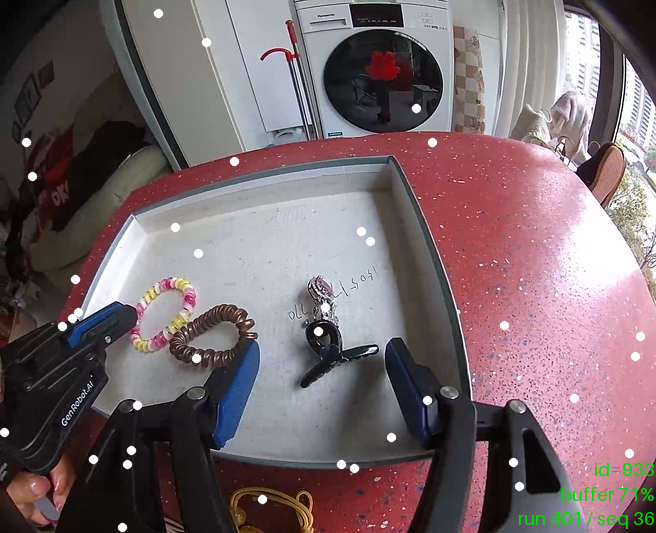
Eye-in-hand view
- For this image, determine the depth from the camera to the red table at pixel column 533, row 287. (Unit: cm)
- 13.6 cm.
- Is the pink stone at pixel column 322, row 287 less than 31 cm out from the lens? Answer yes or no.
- Yes.
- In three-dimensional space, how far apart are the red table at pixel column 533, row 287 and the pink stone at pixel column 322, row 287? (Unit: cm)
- 15.6 cm.
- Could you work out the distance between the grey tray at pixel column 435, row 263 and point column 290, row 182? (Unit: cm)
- 14.6 cm.
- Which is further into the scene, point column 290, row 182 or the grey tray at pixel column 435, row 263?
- Point column 290, row 182.
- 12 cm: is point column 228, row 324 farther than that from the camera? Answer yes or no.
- Yes.
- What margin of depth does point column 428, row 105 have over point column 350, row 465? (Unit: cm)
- 74.0 cm.
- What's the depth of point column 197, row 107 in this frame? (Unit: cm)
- 64.1 cm.
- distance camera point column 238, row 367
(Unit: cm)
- 9.2 cm.
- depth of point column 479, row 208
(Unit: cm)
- 18.8 cm.
